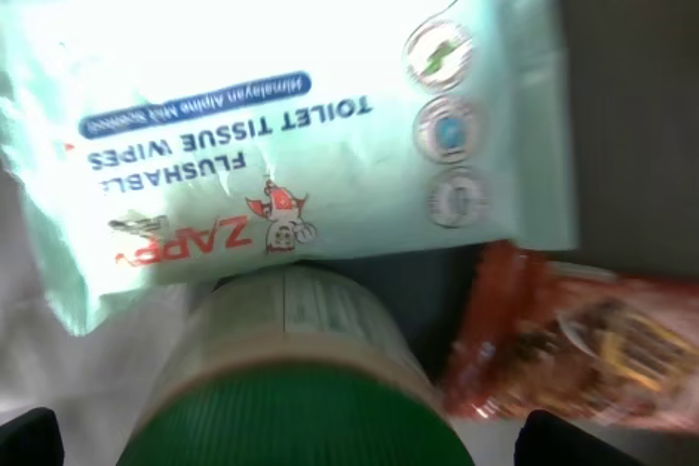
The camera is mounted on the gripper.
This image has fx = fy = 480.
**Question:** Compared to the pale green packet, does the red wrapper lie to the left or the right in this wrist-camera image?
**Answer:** right

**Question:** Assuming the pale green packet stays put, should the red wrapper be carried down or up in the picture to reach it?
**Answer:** up

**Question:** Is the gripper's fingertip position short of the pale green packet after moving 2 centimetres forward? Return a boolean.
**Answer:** true

